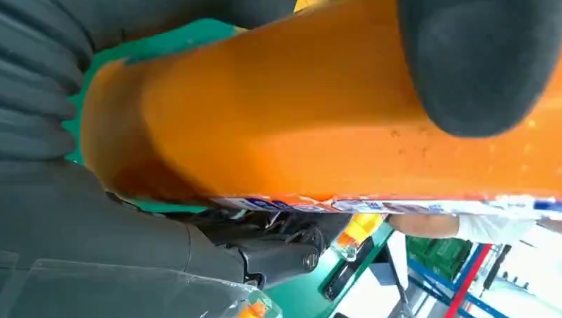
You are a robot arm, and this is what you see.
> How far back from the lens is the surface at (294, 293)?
0.565 metres.
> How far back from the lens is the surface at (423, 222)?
0.716 metres.
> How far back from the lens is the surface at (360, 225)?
0.494 metres.
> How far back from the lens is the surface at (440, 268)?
2.540 metres.
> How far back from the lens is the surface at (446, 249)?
2.584 metres.
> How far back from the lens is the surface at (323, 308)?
0.694 metres.
